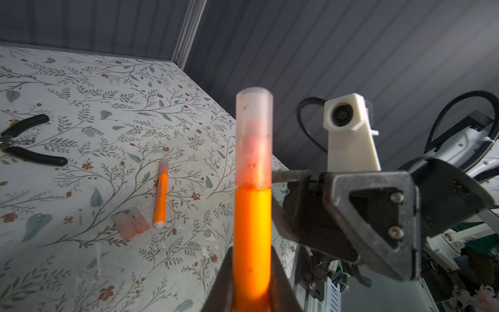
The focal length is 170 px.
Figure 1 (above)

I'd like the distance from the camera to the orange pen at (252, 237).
2.6 inches
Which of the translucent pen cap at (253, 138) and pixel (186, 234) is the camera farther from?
Pixel (186, 234)
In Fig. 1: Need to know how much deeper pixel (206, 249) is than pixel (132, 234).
2.0 inches
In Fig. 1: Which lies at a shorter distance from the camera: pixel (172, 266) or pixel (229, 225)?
Pixel (172, 266)
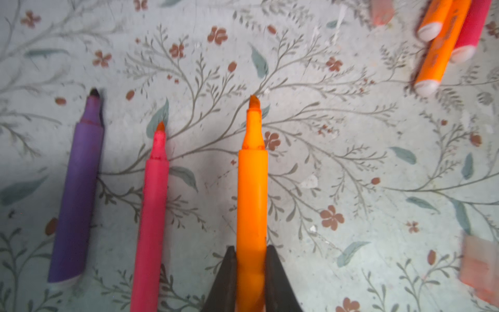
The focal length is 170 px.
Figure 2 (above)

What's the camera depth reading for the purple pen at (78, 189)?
4.5 inches
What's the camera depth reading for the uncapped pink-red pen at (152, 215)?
4.6 inches
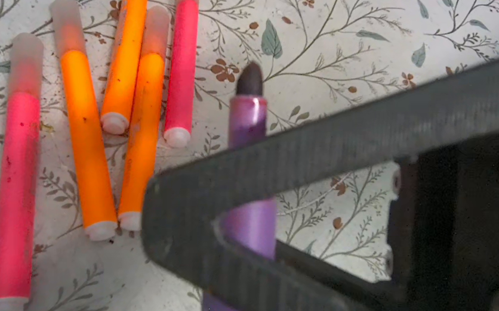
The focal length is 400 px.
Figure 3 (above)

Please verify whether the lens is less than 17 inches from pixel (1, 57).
Yes
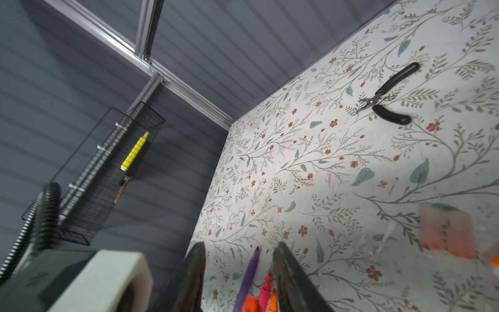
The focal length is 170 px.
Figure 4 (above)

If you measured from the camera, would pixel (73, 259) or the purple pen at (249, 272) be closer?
Pixel (73, 259)
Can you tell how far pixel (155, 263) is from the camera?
22.9 inches
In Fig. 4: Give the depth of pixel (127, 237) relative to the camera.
22.0 inches
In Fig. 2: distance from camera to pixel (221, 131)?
5.5 inches
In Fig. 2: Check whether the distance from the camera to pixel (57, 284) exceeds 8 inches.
No
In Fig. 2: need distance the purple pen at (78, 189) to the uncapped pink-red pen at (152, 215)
2.0 inches
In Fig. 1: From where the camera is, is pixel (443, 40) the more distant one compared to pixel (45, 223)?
Yes
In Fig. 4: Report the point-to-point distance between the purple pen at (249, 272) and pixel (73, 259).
12.4 inches
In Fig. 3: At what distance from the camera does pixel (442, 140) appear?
2.7 inches
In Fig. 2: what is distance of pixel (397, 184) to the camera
5.8 inches
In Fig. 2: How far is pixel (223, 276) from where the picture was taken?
2.6 inches
